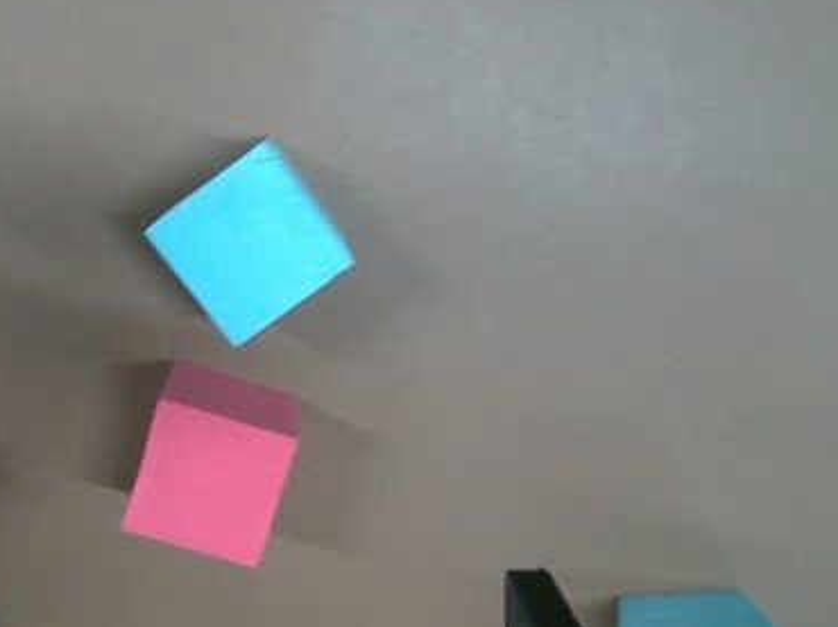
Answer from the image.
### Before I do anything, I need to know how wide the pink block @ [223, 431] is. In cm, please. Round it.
6 cm

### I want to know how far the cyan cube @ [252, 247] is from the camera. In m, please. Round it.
0.34 m

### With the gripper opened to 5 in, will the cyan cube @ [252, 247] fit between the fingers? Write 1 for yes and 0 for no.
1

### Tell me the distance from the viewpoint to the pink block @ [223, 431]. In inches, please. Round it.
14 in

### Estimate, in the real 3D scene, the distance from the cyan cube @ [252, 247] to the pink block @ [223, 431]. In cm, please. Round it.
8 cm

